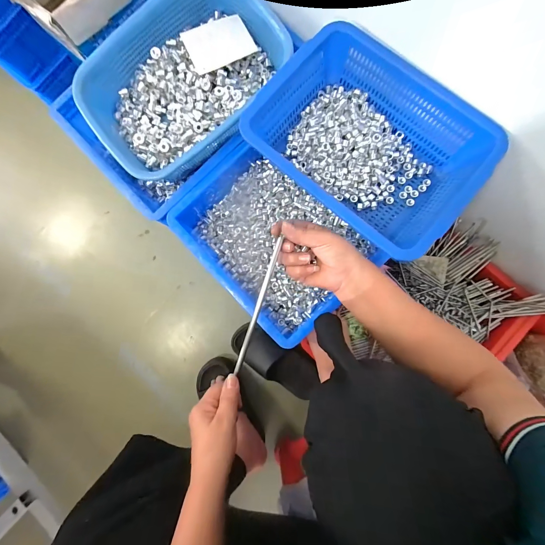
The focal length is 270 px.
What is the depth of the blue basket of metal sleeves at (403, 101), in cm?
41.5
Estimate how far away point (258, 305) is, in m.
0.361
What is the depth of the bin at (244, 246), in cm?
47.9
